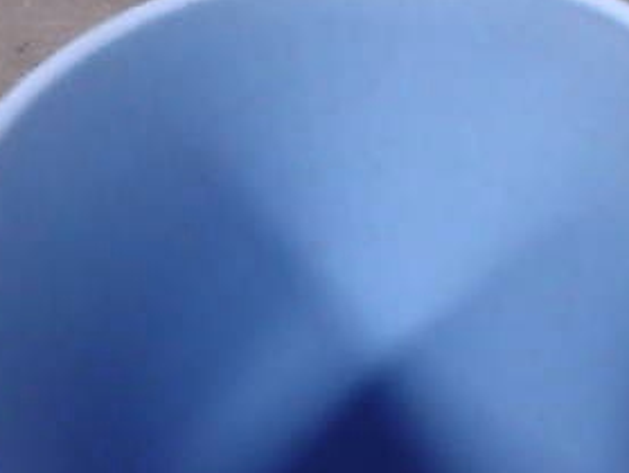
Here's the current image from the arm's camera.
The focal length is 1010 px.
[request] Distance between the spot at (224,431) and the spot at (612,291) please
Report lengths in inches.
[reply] 2.3 in.
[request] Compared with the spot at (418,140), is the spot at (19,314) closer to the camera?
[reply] Yes.
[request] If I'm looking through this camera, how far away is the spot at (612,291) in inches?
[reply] 4.7 in.
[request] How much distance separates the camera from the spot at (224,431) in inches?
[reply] 5.7 in.
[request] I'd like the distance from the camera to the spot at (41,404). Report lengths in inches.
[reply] 4.2 in.
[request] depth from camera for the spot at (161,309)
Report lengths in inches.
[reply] 5.0 in.
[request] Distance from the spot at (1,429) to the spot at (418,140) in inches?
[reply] 2.4 in.
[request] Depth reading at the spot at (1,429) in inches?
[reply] 3.7 in.
